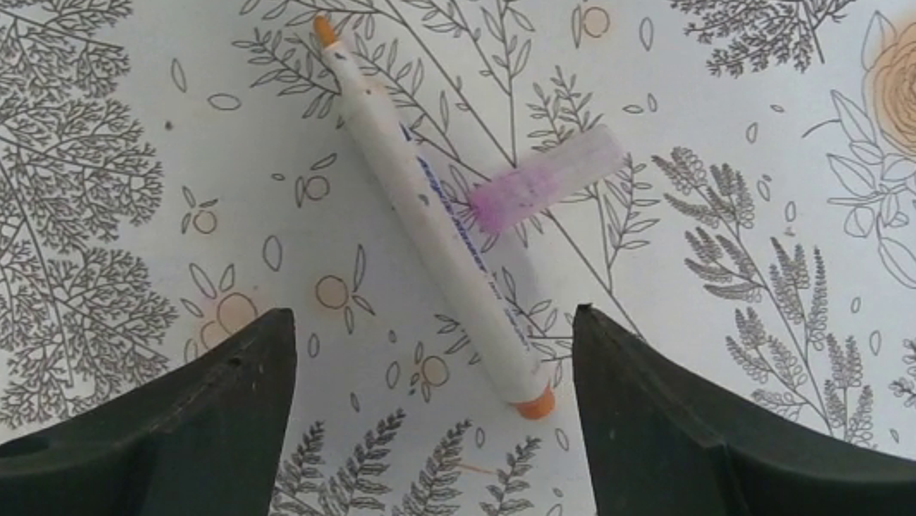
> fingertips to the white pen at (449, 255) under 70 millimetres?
Yes
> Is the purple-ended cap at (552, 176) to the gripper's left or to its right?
right
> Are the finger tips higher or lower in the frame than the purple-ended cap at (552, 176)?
Lower
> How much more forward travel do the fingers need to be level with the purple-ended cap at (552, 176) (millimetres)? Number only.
38
